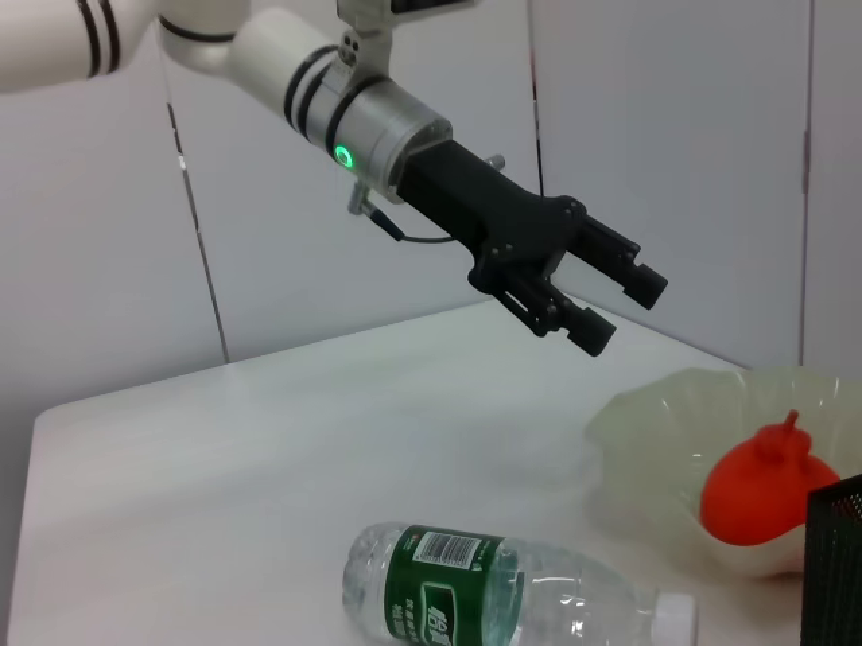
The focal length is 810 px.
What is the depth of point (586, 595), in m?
0.40
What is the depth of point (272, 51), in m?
0.47
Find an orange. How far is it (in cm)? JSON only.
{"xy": [768, 486], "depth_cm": 45.8}
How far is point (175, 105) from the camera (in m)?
0.82
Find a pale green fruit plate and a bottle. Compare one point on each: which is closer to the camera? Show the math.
Pale green fruit plate: at (647, 424), depth ≈ 57.3 cm
Bottle: at (499, 592), depth ≈ 40.3 cm
Depths: 40.3 < 57.3
Closer to the camera: bottle
